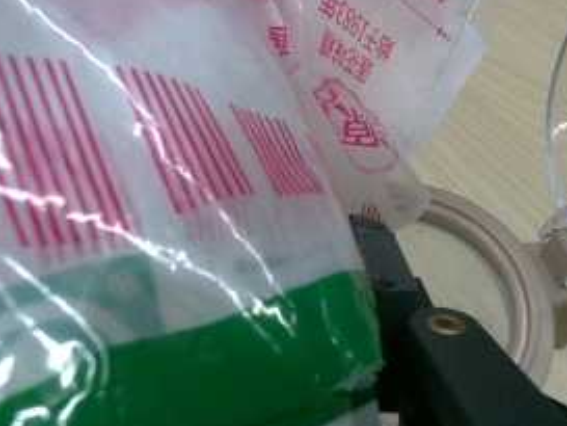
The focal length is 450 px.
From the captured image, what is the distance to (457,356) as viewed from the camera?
66mm

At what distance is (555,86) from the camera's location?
0.111m

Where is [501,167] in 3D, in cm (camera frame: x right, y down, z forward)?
(12.5, -2.6, 25.1)

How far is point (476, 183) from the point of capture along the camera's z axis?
0.247m

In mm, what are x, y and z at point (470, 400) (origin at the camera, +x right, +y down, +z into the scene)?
(25, 25, 57)

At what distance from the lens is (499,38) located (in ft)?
1.031

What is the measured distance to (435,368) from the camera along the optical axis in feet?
0.211

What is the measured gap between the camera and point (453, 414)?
0.058 metres

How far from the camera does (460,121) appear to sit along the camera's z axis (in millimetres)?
274

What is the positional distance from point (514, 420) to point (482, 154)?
23.0 centimetres

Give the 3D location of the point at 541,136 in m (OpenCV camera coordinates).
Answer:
(0.153, -0.046, 0.261)

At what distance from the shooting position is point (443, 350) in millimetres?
68

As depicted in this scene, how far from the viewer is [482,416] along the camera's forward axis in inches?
2.15
